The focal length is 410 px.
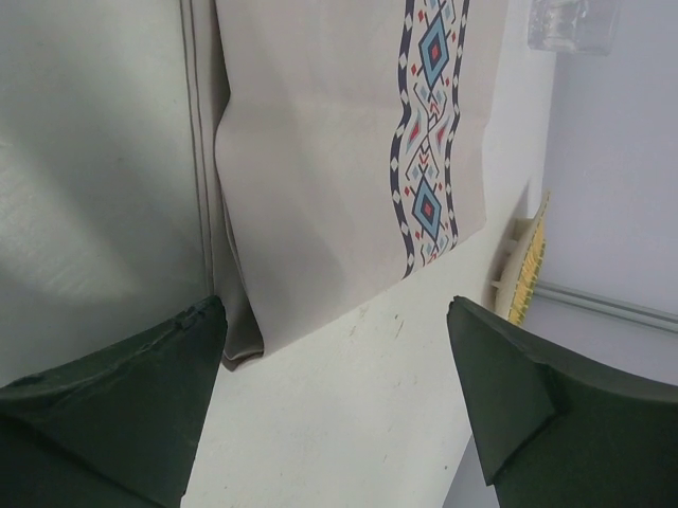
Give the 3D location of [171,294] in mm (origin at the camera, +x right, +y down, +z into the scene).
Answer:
(-55, 12, 134)

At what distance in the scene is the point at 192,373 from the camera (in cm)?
11.6

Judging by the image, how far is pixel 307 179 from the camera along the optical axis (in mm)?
171

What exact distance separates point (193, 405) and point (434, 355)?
319 mm

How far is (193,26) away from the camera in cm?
11.8

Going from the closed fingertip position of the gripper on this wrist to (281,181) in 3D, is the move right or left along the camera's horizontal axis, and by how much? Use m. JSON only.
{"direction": "left", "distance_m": 0.021}

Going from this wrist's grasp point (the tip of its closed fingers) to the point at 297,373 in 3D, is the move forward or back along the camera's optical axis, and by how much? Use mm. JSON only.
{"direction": "forward", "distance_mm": 59}

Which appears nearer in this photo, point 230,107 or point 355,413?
point 230,107

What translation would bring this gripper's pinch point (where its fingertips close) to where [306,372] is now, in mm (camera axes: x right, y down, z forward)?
(-16, 43, 67)

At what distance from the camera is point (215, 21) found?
12.3cm

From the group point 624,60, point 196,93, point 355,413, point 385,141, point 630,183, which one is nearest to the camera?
point 196,93

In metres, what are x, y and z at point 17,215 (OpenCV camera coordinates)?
(-0.075, -0.010, 0.094)

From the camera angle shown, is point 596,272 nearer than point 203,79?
No

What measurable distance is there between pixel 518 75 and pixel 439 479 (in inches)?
20.20

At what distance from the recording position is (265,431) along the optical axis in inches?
7.79

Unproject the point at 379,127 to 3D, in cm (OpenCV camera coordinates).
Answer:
(2.0, -6.5, 20.7)

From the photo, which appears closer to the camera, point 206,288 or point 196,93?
point 196,93

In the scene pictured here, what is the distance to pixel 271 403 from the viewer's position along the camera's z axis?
0.645 ft

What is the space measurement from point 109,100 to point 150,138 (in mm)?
14

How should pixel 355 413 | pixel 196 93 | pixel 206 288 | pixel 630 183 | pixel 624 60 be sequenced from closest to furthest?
pixel 196 93
pixel 206 288
pixel 355 413
pixel 624 60
pixel 630 183

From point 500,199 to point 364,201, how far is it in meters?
0.319

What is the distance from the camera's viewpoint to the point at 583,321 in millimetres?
833

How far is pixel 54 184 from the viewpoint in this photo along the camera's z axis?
0.099 meters

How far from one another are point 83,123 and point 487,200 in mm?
394

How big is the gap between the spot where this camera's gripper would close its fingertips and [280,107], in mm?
75

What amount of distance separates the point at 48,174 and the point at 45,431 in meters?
0.065

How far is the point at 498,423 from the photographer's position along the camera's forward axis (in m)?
0.104
